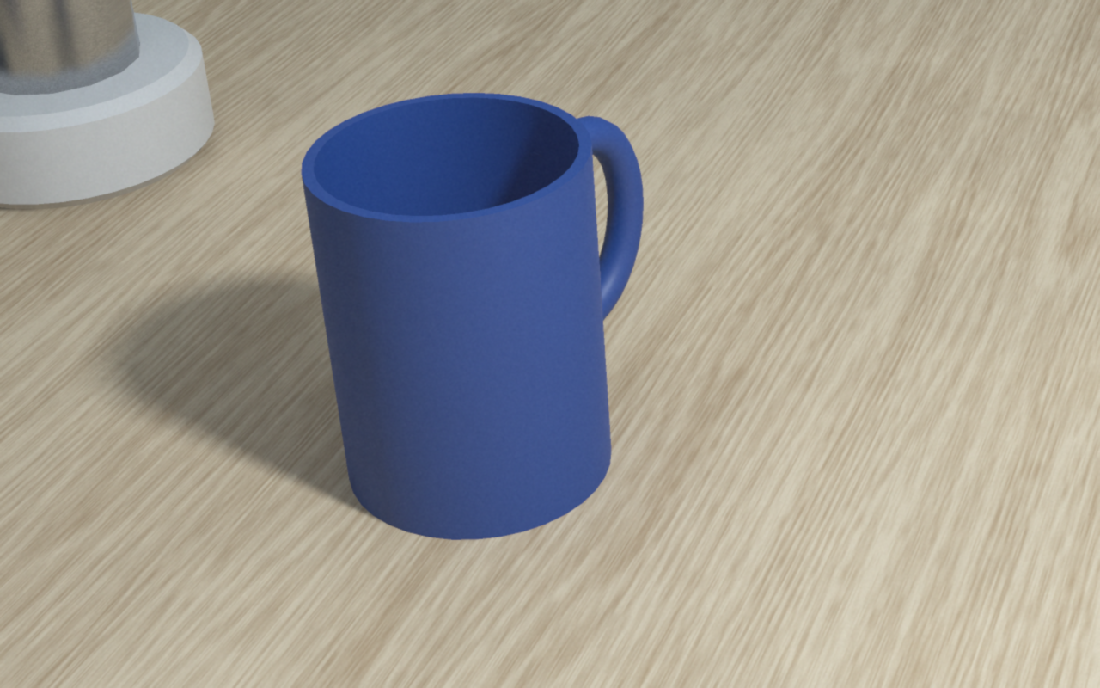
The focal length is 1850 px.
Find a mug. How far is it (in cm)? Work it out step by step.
Position in the image: (471, 305)
Edge pixels: (458, 93), (526, 529)
Size in the image = √((526 - 458)² + (529 - 93)²) = 441 px
True size ≈ 11.2 cm
Depth = focal length · true size / size in the image = 1850 · 11.2 / 441 = 47.0 cm
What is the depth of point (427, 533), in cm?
46.5
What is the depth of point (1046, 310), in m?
0.537
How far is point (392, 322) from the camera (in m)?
0.434
